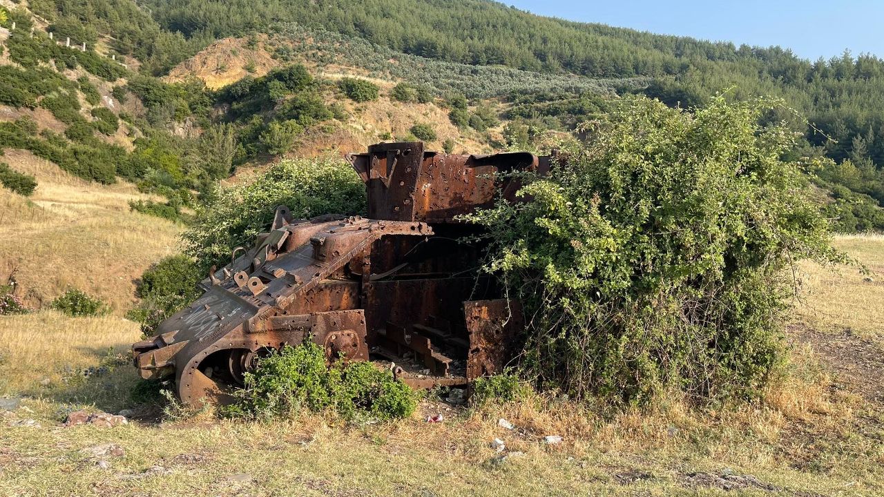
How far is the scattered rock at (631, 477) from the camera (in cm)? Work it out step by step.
Opposite edges: (615, 479), (651, 474)
True size ≈ 28.0 cm
Size in the image = √((651 - 615)² + (479 - 474)²) = 36 px
Focal length ≈ 700 px
Distance from the camera = focal length × true size / size in the image = 700 × 28.0 / 36 = 544.4 cm
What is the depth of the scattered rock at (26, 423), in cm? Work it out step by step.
Opposite edges: (9, 423), (40, 424)
True size ≈ 27.3 cm
Size in the image = √((40 - 9)² + (424 - 423)²) = 31 px
Distance from the camera = focal length × true size / size in the image = 700 × 27.3 / 31 = 616.5 cm
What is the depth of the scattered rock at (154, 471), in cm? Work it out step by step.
Opposite edges: (142, 473), (170, 470)
True size ≈ 19.5 cm
Size in the image = √((170 - 142)² + (473 - 470)²) = 28 px
Distance from the camera = focal length × true size / size in the image = 700 × 19.5 / 28 = 487.5 cm
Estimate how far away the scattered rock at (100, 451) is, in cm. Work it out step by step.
Opposite edges: (80, 451), (124, 449)
True size ≈ 32.7 cm
Size in the image = √((124 - 80)² + (451 - 449)²) = 44 px
Distance from the camera = focal length × true size / size in the image = 700 × 32.7 / 44 = 520.2 cm
